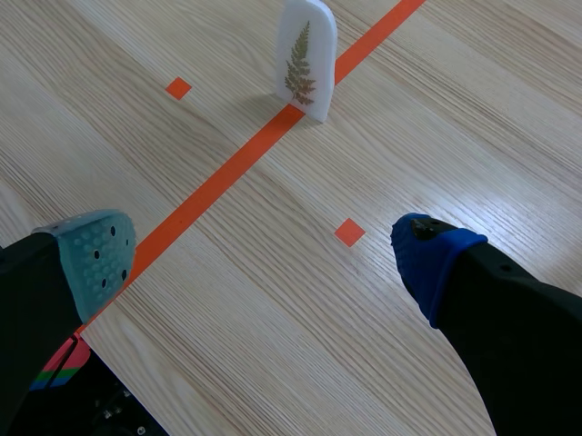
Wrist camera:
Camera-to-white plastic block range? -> 24.8 centimeters
